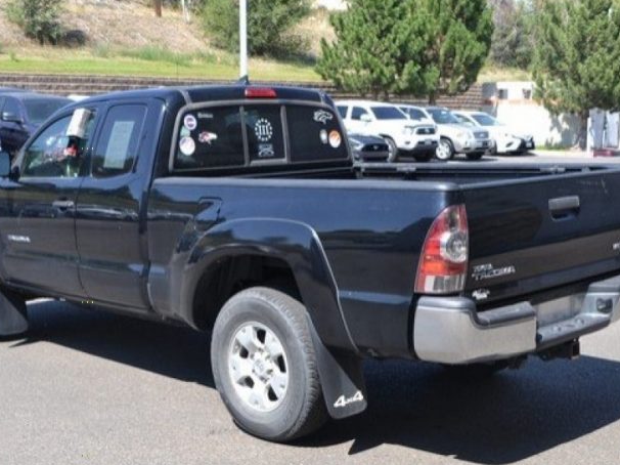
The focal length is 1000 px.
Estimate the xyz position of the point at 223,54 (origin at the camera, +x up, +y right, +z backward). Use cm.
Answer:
(835, -407, -4726)

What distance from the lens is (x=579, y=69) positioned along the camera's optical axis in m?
36.1

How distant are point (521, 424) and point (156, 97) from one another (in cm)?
304

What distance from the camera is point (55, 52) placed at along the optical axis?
4050 centimetres

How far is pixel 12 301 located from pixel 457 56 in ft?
110

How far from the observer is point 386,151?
27.9 metres

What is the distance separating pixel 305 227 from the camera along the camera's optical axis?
526 centimetres

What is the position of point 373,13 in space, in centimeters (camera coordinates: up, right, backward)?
(849, 248, -3922)

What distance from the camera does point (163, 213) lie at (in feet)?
19.9

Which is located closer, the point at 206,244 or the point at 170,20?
the point at 206,244

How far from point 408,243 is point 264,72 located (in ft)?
131

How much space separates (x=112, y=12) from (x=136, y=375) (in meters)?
44.1

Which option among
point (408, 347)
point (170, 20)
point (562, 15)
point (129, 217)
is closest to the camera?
point (408, 347)

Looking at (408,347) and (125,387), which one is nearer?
(408,347)

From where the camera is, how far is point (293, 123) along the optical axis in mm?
7037

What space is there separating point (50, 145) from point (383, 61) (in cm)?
3259

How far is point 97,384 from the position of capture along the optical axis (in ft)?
22.4

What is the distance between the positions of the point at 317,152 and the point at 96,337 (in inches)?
99.3

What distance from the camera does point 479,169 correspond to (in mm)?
7074

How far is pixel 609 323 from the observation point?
18.7ft

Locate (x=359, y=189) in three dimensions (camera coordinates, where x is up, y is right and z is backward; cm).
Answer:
(21, 25, -509)

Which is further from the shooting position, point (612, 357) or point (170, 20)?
point (170, 20)

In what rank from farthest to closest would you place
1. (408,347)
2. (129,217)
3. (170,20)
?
(170,20), (129,217), (408,347)
